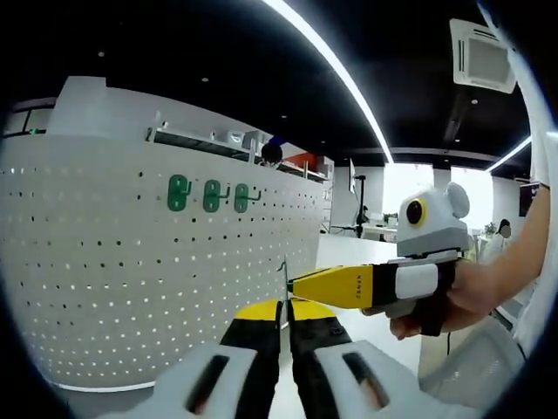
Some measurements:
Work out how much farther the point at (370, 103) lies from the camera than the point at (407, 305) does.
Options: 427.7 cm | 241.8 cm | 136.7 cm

241.8 cm

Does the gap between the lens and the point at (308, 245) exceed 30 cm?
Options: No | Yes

Yes

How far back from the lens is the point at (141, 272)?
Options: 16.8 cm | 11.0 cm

16.8 cm

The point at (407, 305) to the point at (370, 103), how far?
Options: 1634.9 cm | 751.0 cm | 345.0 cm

345.0 cm

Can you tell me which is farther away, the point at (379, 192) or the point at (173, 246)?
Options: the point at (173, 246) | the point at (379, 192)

the point at (379, 192)

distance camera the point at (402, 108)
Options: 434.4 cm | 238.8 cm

238.8 cm

